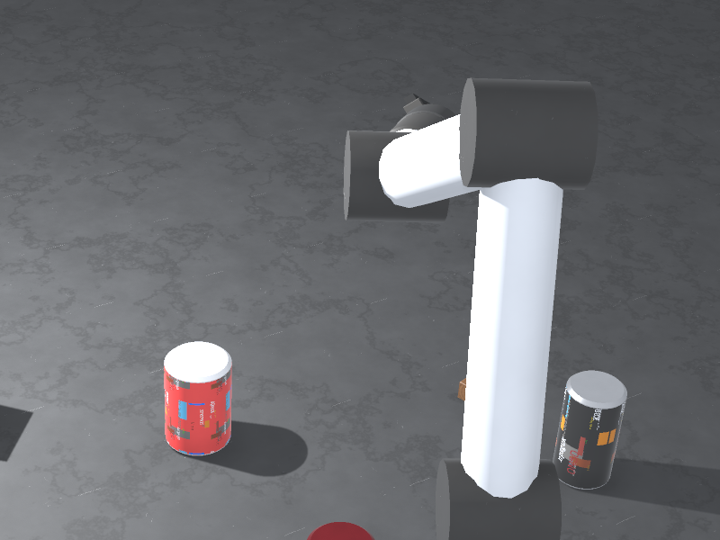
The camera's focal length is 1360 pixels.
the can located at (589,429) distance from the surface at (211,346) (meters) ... 0.42
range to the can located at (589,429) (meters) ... 1.47
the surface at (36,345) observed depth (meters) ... 1.68
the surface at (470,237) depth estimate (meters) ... 1.97
